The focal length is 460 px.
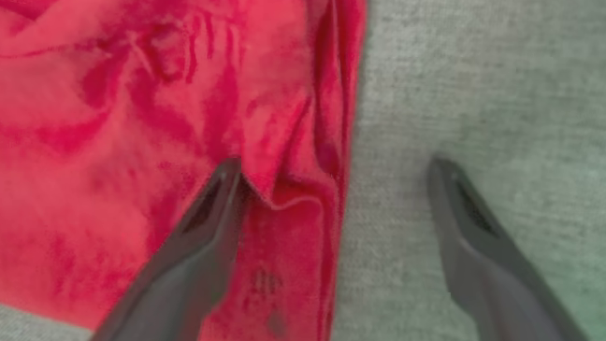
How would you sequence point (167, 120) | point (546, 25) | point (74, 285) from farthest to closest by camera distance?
point (74, 285), point (167, 120), point (546, 25)

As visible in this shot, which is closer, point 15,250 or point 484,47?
point 484,47

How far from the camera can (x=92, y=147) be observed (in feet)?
0.346

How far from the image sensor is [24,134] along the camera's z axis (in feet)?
0.371

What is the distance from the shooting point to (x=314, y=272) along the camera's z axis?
0.332 feet

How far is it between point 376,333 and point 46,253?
86mm

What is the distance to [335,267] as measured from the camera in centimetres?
10.2

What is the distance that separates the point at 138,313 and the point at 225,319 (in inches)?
1.65

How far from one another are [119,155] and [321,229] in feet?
0.154

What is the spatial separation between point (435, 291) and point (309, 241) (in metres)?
0.029

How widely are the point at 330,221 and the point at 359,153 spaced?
0.016 metres

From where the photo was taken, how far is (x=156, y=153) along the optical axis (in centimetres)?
10.1

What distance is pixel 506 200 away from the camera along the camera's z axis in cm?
8.8

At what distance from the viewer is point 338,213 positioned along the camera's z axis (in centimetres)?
9.8

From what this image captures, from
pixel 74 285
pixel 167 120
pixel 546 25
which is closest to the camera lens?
pixel 546 25

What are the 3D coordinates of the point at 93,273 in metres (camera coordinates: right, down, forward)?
(-0.052, 0.025, 0.118)

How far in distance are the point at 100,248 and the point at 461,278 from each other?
3.33 inches

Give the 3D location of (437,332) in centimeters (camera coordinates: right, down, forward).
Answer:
(2.9, 3.5, 9.9)

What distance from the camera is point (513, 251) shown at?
0.077 meters

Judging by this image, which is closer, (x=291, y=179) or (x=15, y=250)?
(x=291, y=179)

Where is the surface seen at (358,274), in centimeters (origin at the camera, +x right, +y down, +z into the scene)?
(1.2, 2.3, 10.2)

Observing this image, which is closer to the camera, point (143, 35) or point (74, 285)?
point (143, 35)

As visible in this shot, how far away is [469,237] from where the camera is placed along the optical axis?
0.079 m
